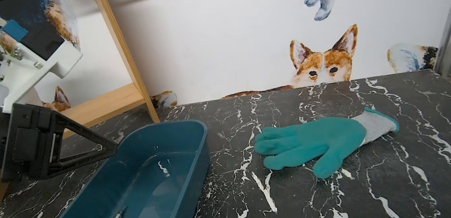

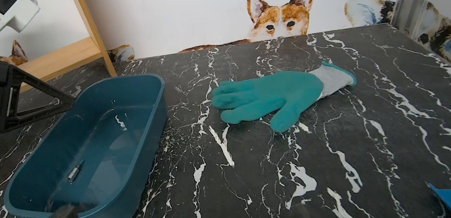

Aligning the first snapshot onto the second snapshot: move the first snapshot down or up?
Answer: up
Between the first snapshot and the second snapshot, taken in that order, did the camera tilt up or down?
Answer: down
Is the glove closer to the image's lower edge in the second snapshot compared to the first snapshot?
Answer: no
